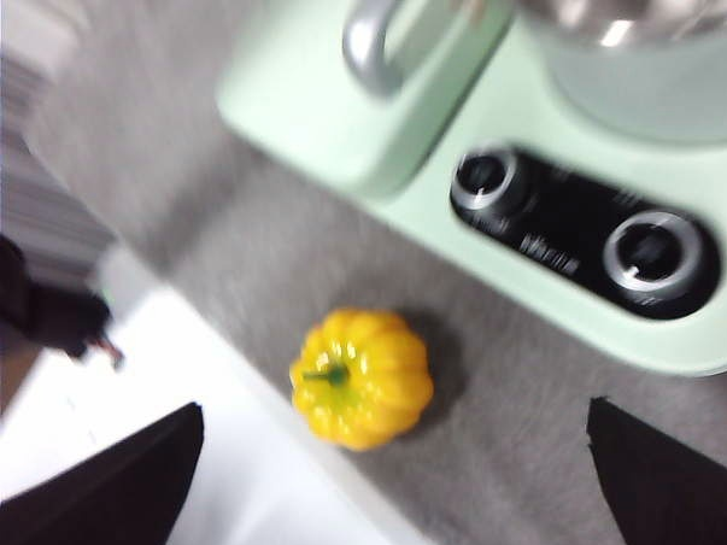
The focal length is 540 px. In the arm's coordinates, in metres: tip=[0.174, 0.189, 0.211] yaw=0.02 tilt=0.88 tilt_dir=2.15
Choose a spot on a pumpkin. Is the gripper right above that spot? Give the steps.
Pumpkin: pixel (359, 378)
Where the gripper would land: (596, 455)
Gap right in the picture ≈ -0.107 m
Gap up in the picture ≈ 0.038 m
Picture right, in the arm's axes = (cos(yaw), sin(yaw)) = (cos(0.02), sin(0.02)) = (1.000, 0.020)
Picture up, in the arm's axes = (-sin(yaw), cos(yaw)) = (-0.020, 1.000)
Move = gap right × picture right + gap up × picture up = -0.107 × (1.000, 0.020) + 0.038 × (-0.020, 1.000) = (-0.108, 0.036) m
Goal = tip + move = (0.174, 0.189) + (-0.108, 0.036) = (0.066, 0.225) m
Distance to move = √((-0.108)² + 0.036²) = 0.114 m
Lined up (within 0.02 m)? 0.114 ≥ 0.02, so no
